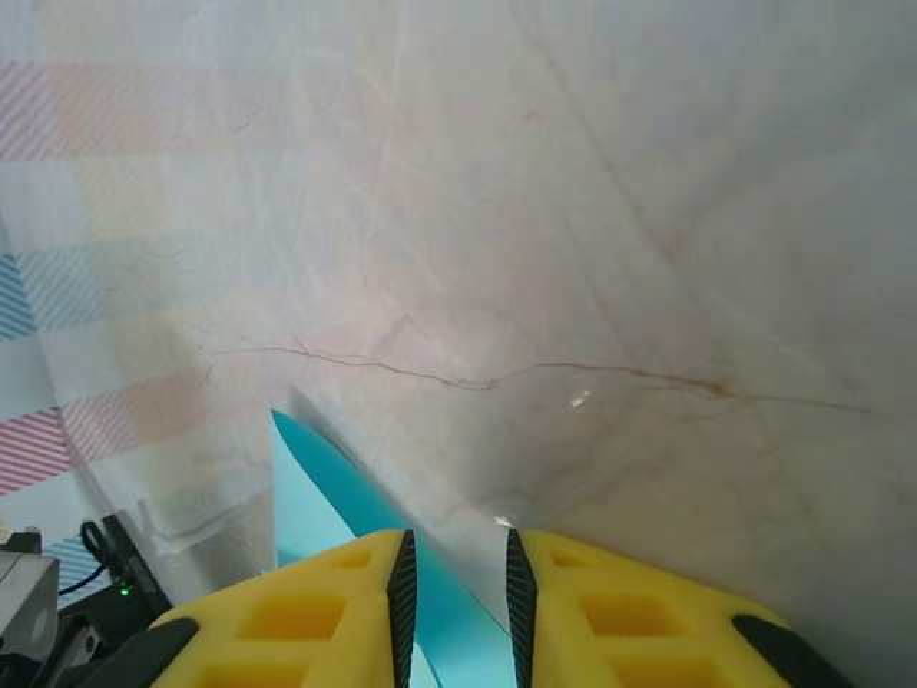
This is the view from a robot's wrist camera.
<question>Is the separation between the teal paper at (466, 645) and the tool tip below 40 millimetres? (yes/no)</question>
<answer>Yes.</answer>
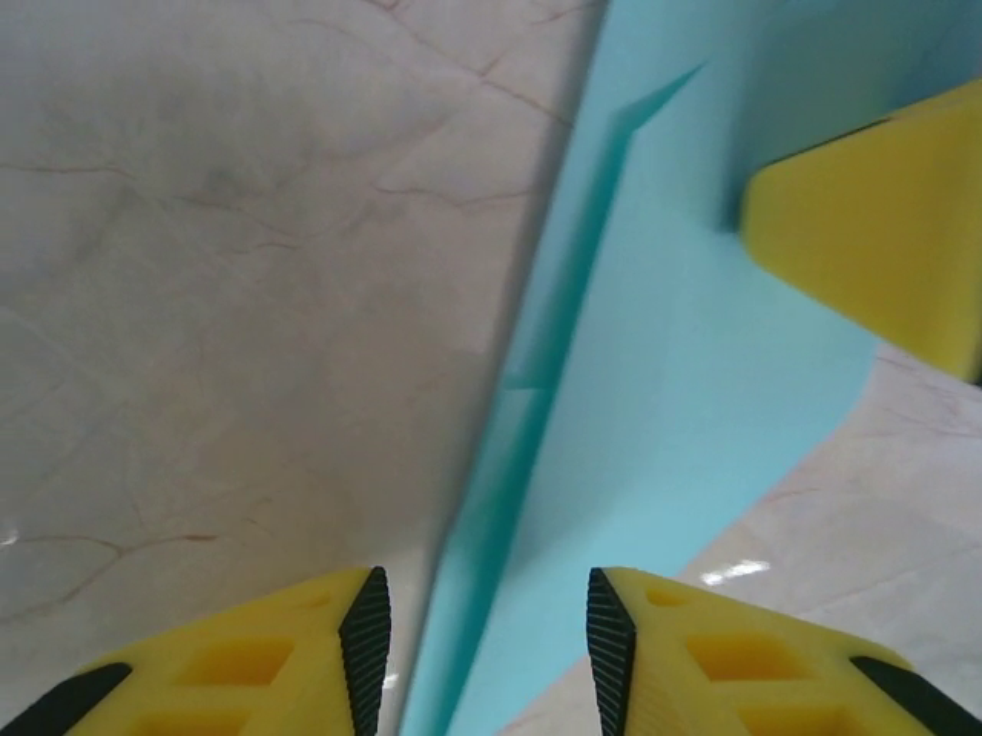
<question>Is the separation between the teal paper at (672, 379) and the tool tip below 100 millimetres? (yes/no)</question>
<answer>Yes.</answer>
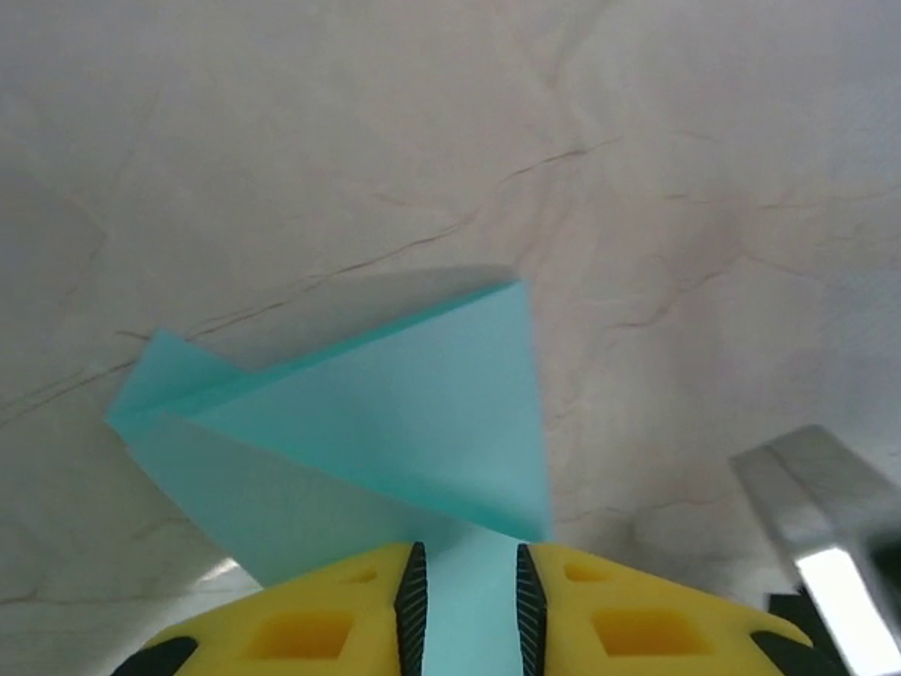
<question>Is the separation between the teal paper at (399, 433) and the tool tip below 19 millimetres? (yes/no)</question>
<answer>No.</answer>
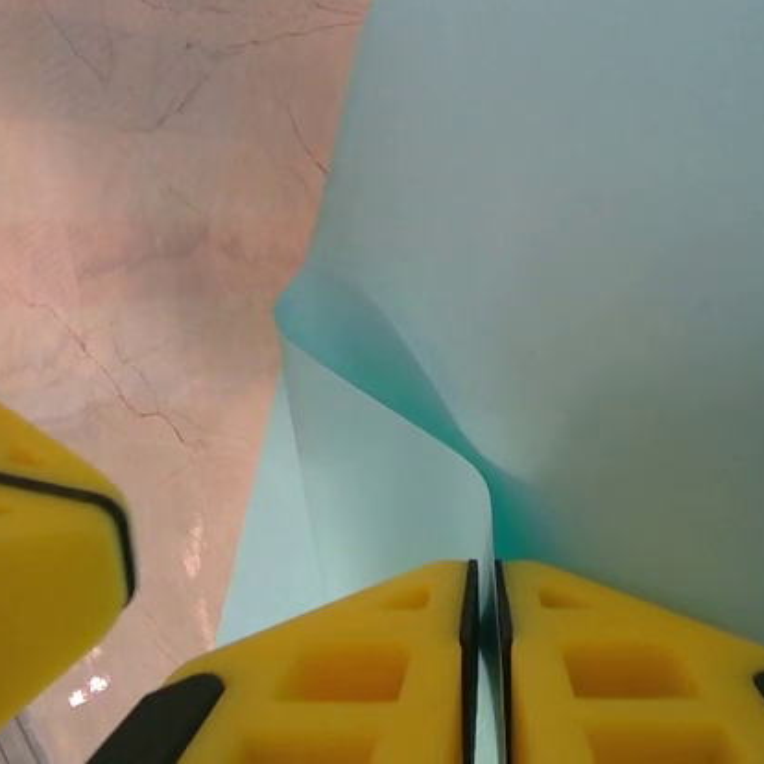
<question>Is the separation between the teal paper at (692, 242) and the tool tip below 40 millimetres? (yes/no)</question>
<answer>No.</answer>
